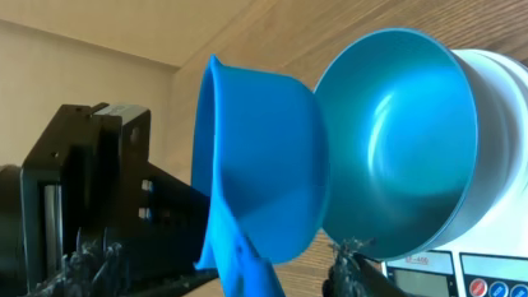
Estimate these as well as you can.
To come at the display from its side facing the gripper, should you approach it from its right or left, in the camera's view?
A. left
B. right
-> A
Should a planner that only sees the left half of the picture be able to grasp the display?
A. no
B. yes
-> A
